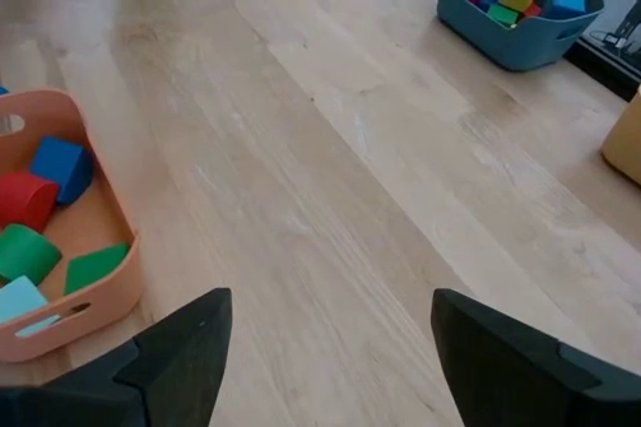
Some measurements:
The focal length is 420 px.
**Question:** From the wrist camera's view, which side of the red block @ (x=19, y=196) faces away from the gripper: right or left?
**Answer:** left

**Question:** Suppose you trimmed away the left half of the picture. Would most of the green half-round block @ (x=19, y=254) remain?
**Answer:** no

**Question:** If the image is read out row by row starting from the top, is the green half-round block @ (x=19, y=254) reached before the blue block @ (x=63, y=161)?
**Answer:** no

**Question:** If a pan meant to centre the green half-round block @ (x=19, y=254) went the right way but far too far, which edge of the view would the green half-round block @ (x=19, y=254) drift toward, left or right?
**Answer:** right

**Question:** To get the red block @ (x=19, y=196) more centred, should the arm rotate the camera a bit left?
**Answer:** yes

